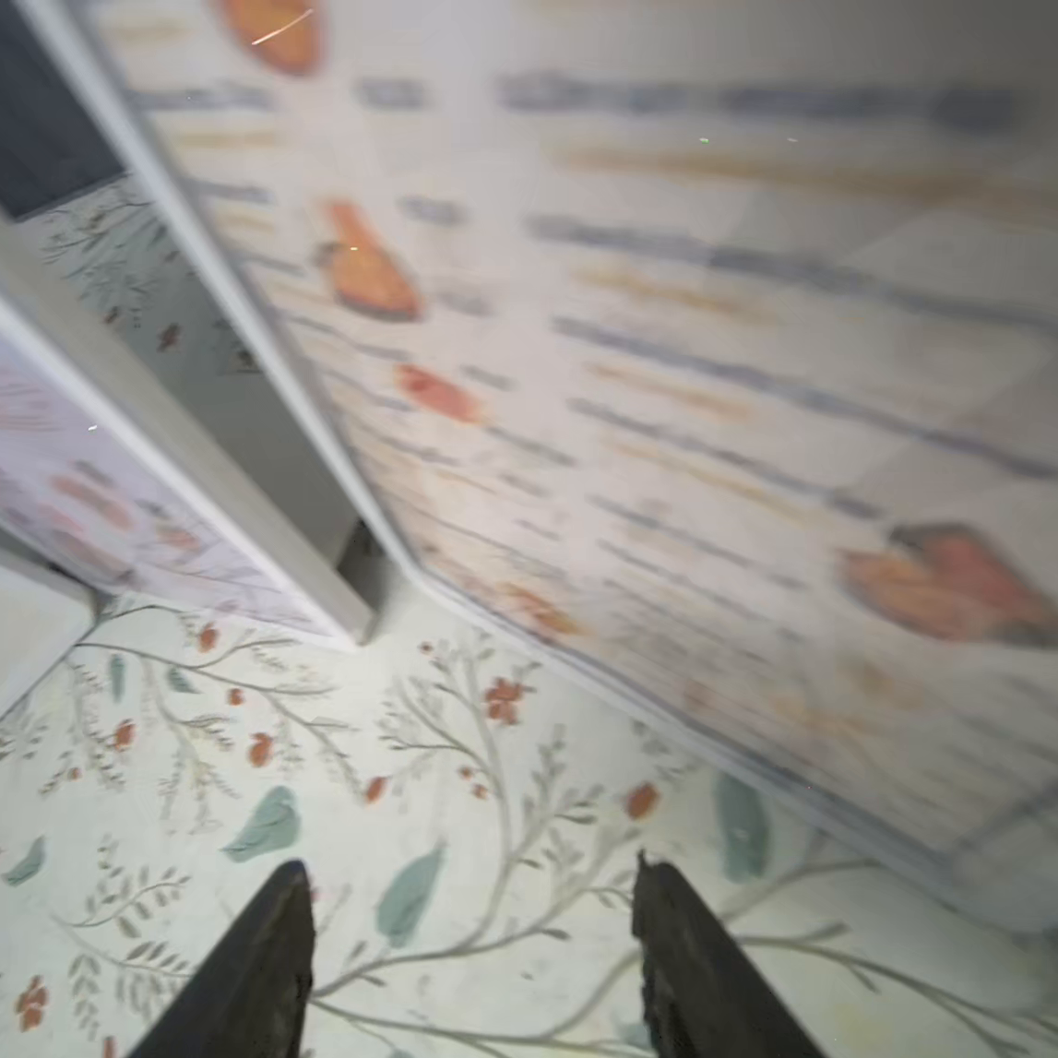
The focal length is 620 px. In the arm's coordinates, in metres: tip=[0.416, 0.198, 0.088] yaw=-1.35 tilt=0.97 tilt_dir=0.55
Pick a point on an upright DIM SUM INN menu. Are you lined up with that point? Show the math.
Upright DIM SUM INN menu: at (776, 385)
Going straight down, the gripper lands at: (619, 880)
Error right in the picture ≈ 0.051 m
Error up in the picture ≈ 0.051 m
Picture right, in the arm's axes = (cos(yaw), sin(yaw)) = (cos(-1.35), sin(-1.35)) = (0.219, -0.976)
Picture up, in the arm's axes = (-sin(yaw), cos(yaw)) = (0.976, 0.219)
Move = error right · picture right + error up · picture up = 0.051 · (0.219, -0.976) + 0.051 · (0.976, 0.219) = (0.061, -0.039) m
Goal = tip + move = (0.416, 0.198) + (0.061, -0.039) = (0.477, 0.159) m
Length of the move = √(0.061² + (-0.039)²) = 0.072 m
Lined up (within 0.02 m)? 0.072 ≥ 0.02, so no
